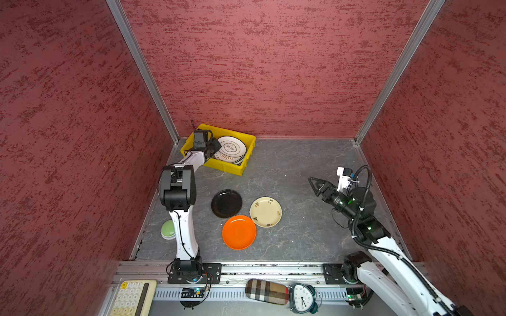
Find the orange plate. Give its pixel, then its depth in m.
(239, 232), 0.845 m
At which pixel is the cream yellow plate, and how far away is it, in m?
(266, 212), 0.916 m
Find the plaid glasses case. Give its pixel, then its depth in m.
(273, 292), 0.686 m
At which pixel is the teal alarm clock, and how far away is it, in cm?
(302, 298), 66.9 cm
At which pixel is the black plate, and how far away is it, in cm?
(226, 203), 92.5 cm
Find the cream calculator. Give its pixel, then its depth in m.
(134, 297), 0.681 m
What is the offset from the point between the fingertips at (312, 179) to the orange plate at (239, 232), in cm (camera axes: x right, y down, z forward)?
-29.9, 24.5, 9.0
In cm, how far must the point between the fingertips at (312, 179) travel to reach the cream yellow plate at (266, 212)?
29.5
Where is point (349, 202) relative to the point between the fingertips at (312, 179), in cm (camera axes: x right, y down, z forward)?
7.3, 5.1, -15.2
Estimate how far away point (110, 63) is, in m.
0.72
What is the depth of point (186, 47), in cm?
85.0
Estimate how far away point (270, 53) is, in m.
0.87
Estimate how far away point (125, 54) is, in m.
0.81
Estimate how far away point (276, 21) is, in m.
0.77
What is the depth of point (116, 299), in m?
0.68
